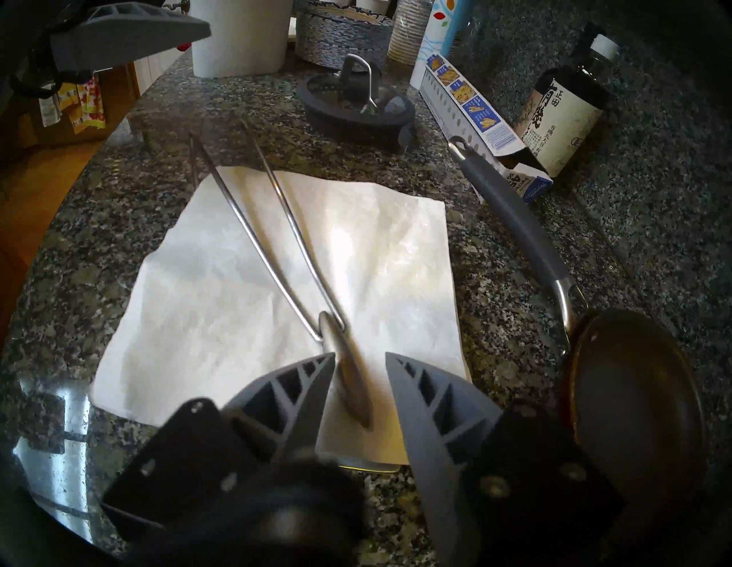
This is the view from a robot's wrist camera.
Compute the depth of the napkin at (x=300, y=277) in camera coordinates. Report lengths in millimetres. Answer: It's roughly 157 mm from the lens.
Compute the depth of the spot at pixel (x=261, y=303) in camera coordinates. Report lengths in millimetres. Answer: It's roughly 144 mm from the lens.
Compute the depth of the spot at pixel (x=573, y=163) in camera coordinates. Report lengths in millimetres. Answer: It's roughly 359 mm from the lens.
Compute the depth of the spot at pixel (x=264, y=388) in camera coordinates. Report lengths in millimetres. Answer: It's roughly 86 mm from the lens.
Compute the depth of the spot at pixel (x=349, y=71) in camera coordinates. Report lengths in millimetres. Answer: It's roughly 330 mm from the lens.
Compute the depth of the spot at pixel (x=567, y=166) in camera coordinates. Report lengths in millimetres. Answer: It's roughly 369 mm from the lens.
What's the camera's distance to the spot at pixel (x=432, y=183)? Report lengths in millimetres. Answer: The spot at pixel (x=432, y=183) sits about 307 mm away.
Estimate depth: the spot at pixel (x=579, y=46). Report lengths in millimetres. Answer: 260 mm, roughly.
